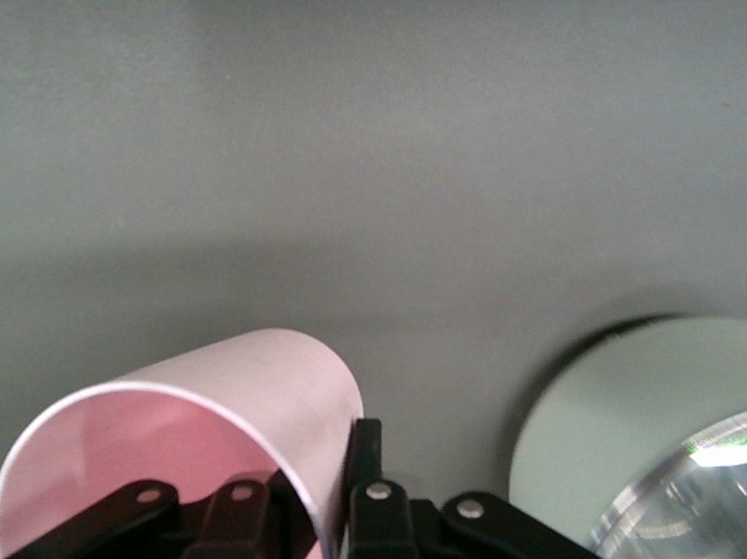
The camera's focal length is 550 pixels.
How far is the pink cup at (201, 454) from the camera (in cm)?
13.4
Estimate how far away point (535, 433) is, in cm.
37.1
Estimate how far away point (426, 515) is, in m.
0.117
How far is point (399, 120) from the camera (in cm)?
34.9
